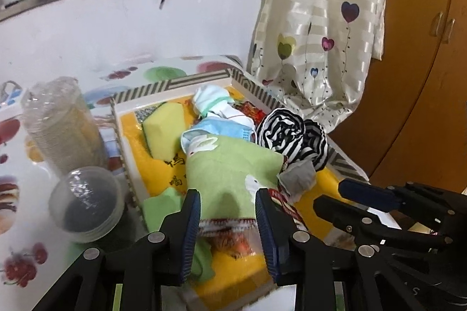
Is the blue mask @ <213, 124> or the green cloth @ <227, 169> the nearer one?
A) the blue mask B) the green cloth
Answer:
B)
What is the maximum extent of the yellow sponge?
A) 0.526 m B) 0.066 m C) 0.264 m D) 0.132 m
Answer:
B)
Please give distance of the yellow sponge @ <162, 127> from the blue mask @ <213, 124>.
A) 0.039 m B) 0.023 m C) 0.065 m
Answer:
C)
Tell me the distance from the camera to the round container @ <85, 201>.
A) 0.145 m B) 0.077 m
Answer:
A)
